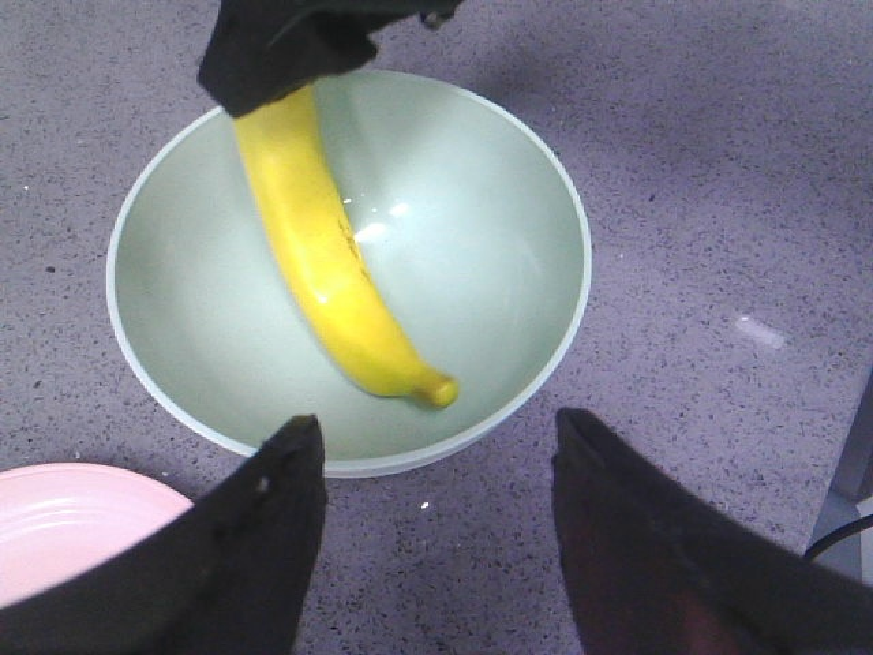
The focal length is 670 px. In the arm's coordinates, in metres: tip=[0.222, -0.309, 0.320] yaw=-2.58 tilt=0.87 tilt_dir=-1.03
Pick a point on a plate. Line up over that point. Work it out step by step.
Plate: pixel (68, 515)
Where the gripper would land: (410, 607)
Error right in the image ≈ -0.148 m
Error up in the image ≈ 0.033 m
Image right, in the arm's axes = (cos(yaw), sin(yaw)) = (cos(-2.58), sin(-2.58)) = (-0.846, -0.533)
Image up, in the arm's axes = (-sin(yaw), cos(yaw)) = (0.533, -0.846)
Move = error right × image right + error up × image up = -0.148 × (-0.846, -0.533) + 0.033 × (0.533, -0.846) = (0.143, 0.051) m
Target = tip + move = (0.222, -0.309) + (0.143, 0.051) = (0.365, -0.258) m
Distance to move = √(0.143² + 0.051²) = 0.152 m
Lined up before moving (within 0.02 m)? 0.152 ≥ 0.02, so no
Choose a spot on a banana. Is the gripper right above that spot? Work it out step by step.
Banana: pixel (304, 219)
Where the gripper would land: (410, 607)
Error right in the image ≈ -0.054 m
Error up in the image ≈ 0.151 m
Image right, in the arm's axes = (cos(yaw), sin(yaw)) = (cos(-2.58), sin(-2.58)) = (-0.846, -0.533)
Image up, in the arm's axes = (-sin(yaw), cos(yaw)) = (0.533, -0.846)
Move = error right × image right + error up × image up = -0.054 × (-0.846, -0.533) + 0.151 × (0.533, -0.846) = (0.126, -0.099) m
Target = tip + move = (0.222, -0.309) + (0.126, -0.099) = (0.348, -0.408) m
Distance to move = √(0.126² + (-0.099)²) = 0.160 m
Lined up (within 0.02 m)? 0.160 ≥ 0.02, so no
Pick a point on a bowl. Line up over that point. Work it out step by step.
Bowl: pixel (468, 217)
Where the gripper would land: (410, 607)
Error right in the image ≈ 0.024 m
Error up in the image ≈ 0.185 m
Image right, in the arm's axes = (cos(yaw), sin(yaw)) = (cos(-2.58), sin(-2.58)) = (-0.846, -0.533)
Image up, in the arm's axes = (-sin(yaw), cos(yaw)) = (0.533, -0.846)
Move = error right × image right + error up × image up = 0.024 × (-0.846, -0.533) + 0.185 × (0.533, -0.846) = (0.078, -0.169) m
Target = tip + move = (0.222, -0.309) + (0.078, -0.169) = (0.300, -0.478) m
Distance to move = √(0.078² + (-0.169)²) = 0.186 m
Lined up before moving (within 0.02 m)? 0.186 ≥ 0.02, so no
